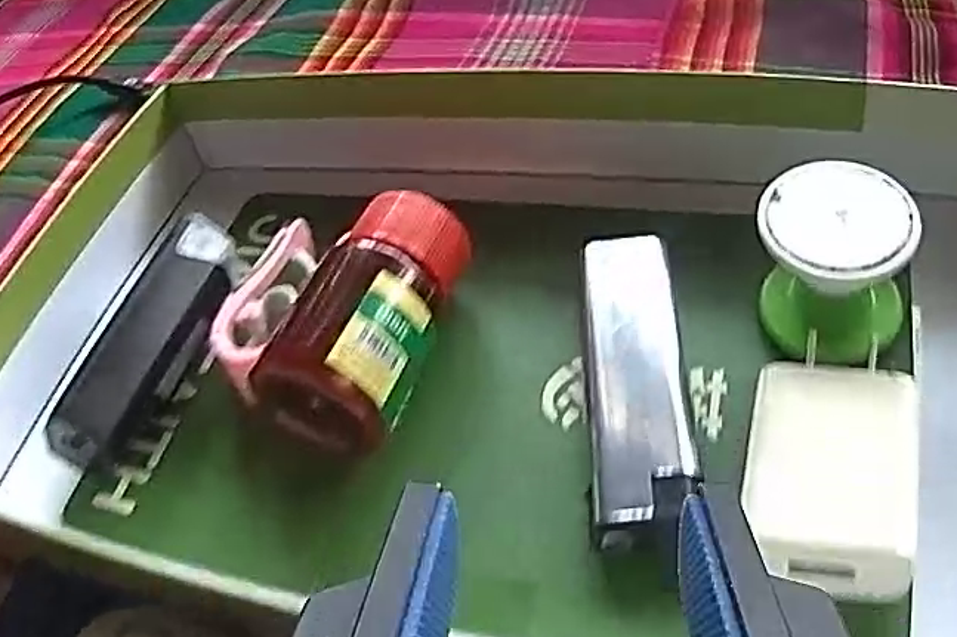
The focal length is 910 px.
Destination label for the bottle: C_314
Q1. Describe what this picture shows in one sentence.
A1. A gripper reaches into a shallow box holding a red-capped brown bottle, a pink item, a white plug-in adapter, a green-and-white object and two dark oblong objects.

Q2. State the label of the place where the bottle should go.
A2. C_314

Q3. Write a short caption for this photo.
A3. Gripper above assorted household items

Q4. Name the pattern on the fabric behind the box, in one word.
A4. Striped

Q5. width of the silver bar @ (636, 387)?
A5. Approximately 2 cm.

